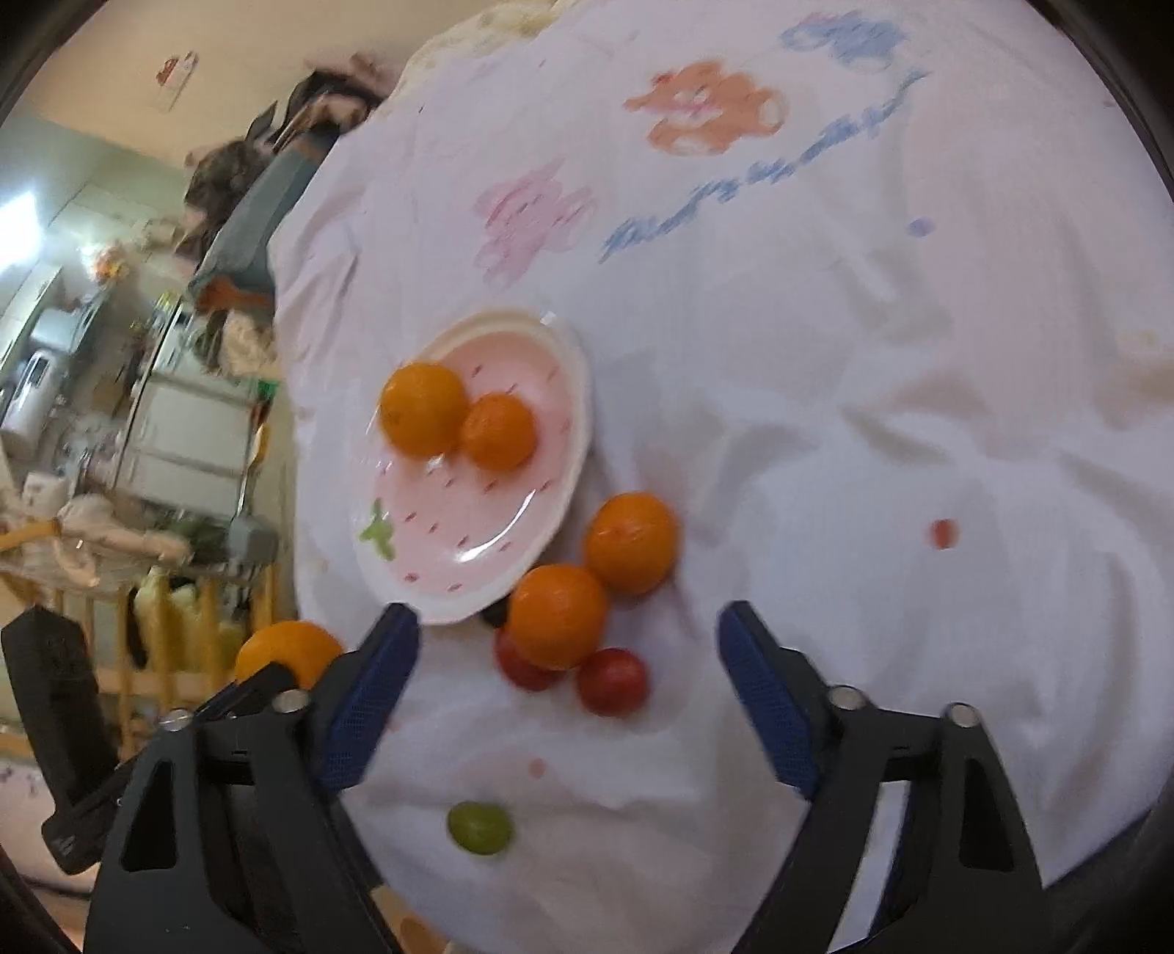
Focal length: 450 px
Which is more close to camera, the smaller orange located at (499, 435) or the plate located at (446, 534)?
the smaller orange

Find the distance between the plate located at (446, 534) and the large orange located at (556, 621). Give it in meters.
0.134 meters

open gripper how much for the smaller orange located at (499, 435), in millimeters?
42 millimeters

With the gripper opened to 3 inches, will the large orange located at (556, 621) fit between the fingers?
yes

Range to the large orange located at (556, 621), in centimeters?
16.6 centimeters

